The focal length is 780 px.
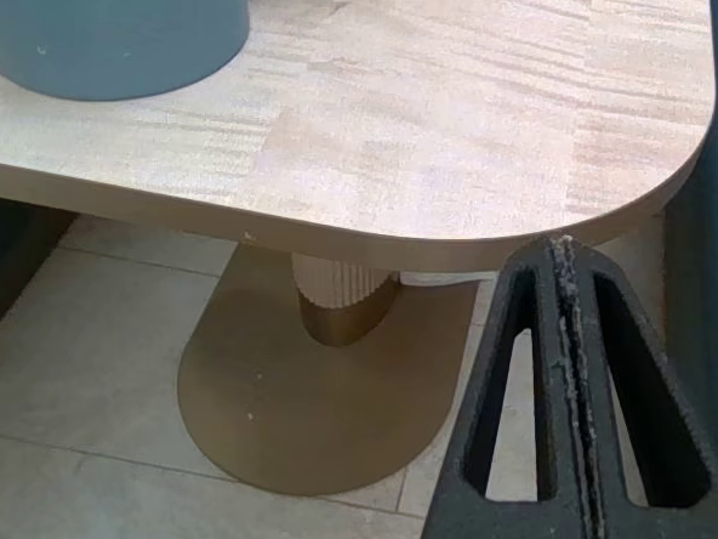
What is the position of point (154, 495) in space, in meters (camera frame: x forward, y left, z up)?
(1.013, 0.253, -0.285)

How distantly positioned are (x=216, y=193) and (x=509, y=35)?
179mm

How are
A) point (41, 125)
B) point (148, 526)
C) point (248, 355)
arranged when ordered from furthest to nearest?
point (248, 355), point (148, 526), point (41, 125)

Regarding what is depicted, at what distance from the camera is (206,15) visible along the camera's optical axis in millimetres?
359

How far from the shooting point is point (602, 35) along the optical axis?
0.401 metres

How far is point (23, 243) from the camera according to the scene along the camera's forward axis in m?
1.185

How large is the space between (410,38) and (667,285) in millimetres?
644

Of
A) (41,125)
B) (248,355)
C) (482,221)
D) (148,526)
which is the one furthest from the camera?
(248,355)

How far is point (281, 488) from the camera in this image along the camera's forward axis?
39.79 inches

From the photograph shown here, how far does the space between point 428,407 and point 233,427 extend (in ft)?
0.867

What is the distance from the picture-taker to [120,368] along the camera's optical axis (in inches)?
44.84

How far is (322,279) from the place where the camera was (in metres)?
1.082

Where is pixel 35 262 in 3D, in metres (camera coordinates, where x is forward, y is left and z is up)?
(1.229, 0.469, 0.007)

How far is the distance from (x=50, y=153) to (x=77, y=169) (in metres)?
0.016

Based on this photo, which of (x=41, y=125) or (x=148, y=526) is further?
(x=148, y=526)

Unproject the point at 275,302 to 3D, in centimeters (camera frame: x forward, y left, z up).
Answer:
(121.4, 12.2, -5.2)

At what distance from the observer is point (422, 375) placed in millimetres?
1119

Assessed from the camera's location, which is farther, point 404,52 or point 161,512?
point 161,512

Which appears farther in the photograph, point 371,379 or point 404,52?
point 371,379

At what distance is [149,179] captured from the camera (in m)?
0.328

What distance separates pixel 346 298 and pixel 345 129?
75.9cm

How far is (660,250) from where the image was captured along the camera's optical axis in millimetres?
1157

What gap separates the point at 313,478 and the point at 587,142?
77.0 cm
